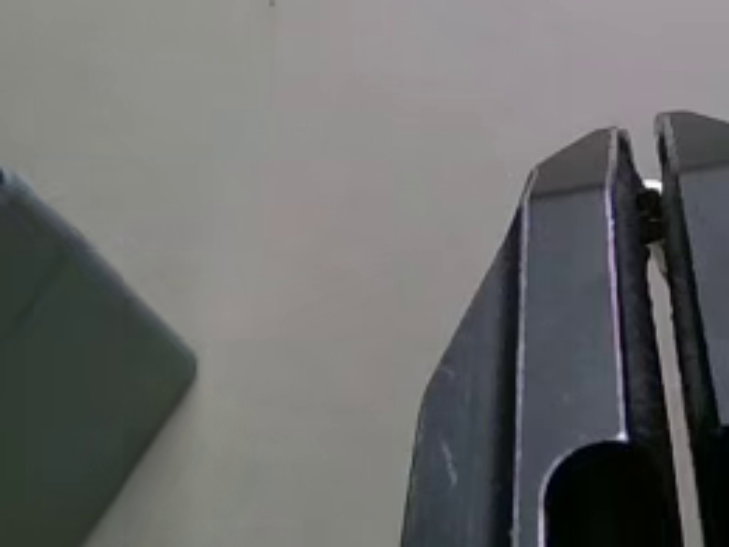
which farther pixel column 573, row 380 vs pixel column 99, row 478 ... pixel column 99, row 478
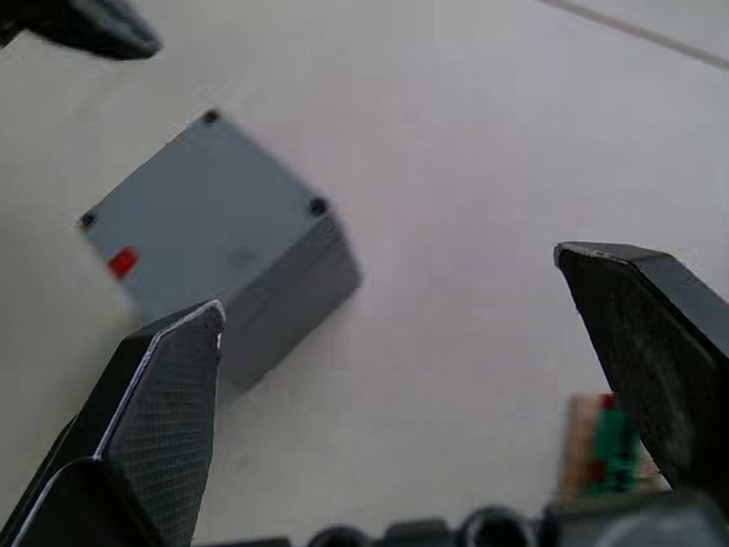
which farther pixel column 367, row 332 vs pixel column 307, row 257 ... pixel column 367, row 332
